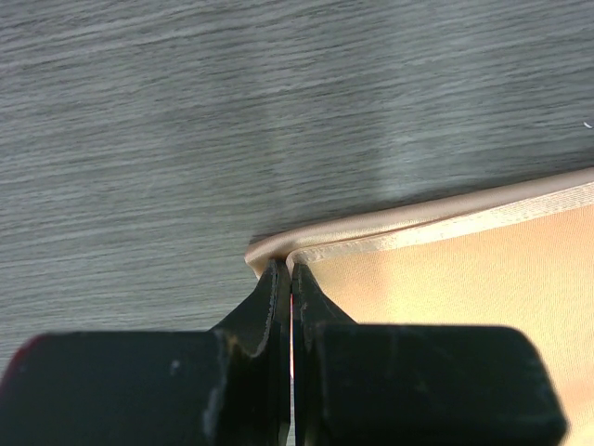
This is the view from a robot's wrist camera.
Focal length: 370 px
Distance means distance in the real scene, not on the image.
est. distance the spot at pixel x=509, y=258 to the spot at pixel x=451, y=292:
2.6 cm
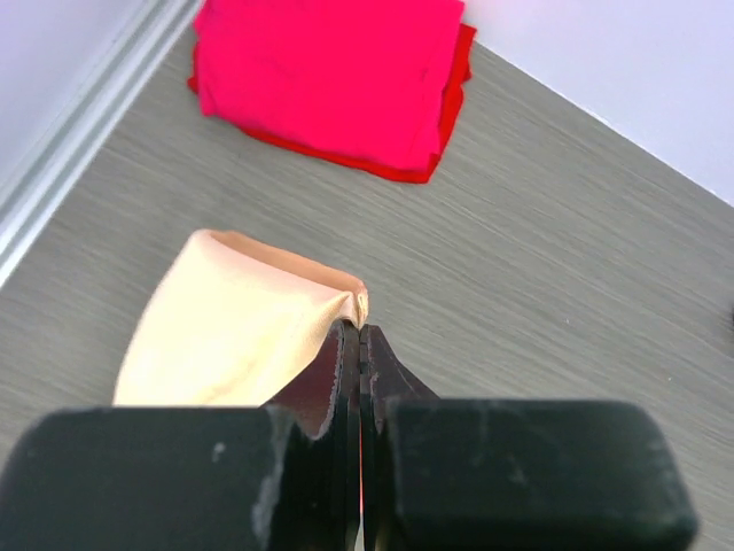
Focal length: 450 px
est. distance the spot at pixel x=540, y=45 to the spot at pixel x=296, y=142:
30.0 cm
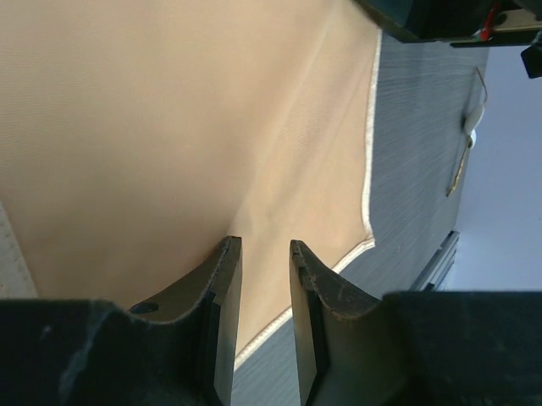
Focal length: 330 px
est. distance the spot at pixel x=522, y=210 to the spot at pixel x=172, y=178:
73.1 cm
